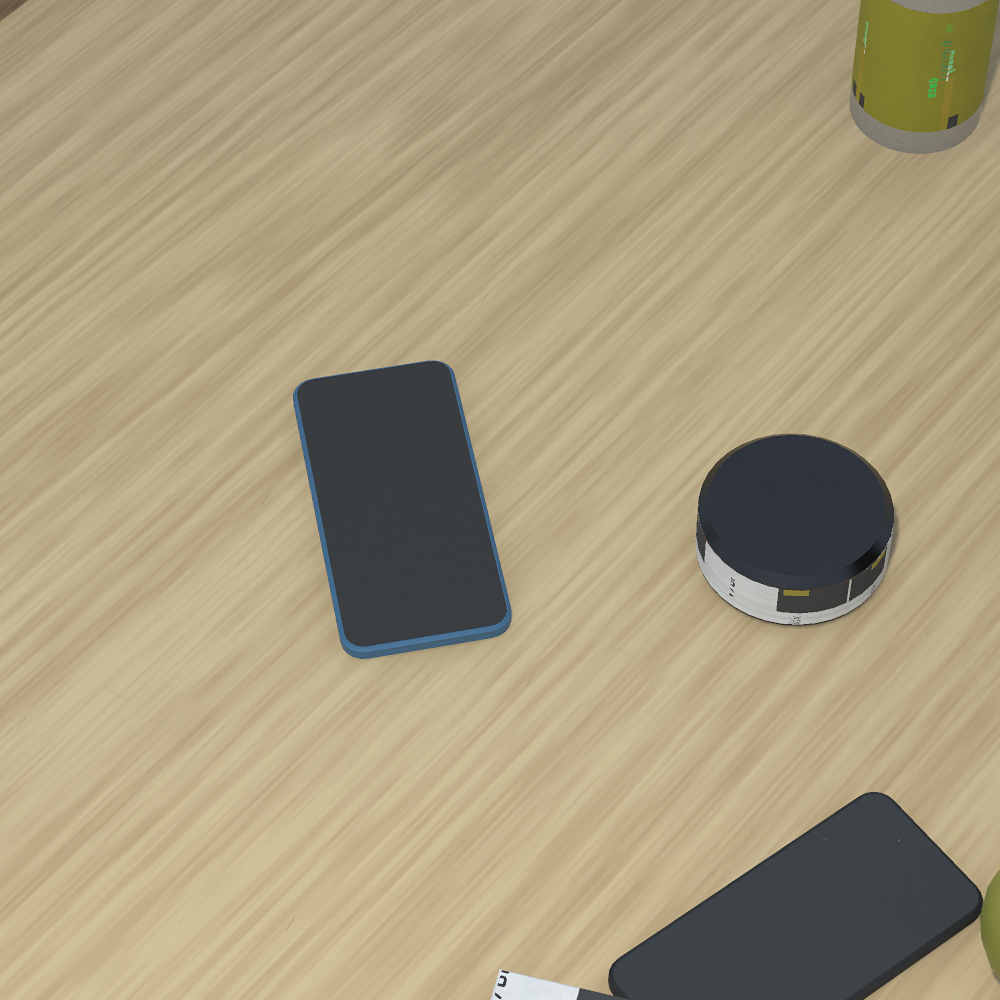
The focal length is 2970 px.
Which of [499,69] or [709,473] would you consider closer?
[709,473]

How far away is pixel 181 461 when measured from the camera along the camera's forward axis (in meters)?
1.35

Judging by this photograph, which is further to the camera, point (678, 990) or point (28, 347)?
point (28, 347)

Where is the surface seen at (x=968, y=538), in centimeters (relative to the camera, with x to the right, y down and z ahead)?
(20.8, 1.7, 131.6)

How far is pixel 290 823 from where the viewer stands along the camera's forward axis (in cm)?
123.0

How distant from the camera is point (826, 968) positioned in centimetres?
117.7

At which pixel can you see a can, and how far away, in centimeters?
(794, 529), 127.6 centimeters

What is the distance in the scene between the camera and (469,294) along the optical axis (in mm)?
1406

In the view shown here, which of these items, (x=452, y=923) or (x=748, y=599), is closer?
(x=452, y=923)

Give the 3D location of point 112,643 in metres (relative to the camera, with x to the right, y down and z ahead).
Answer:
(-0.168, 0.062, 1.286)

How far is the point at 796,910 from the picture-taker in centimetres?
119.3

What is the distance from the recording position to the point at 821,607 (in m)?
1.27

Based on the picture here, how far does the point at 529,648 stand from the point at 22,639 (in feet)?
0.72

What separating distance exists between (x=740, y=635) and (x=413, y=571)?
0.14m

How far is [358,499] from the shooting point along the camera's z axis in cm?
132.2

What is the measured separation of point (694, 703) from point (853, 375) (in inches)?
7.81

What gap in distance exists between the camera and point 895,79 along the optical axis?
1425 mm

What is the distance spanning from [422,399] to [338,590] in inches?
4.44
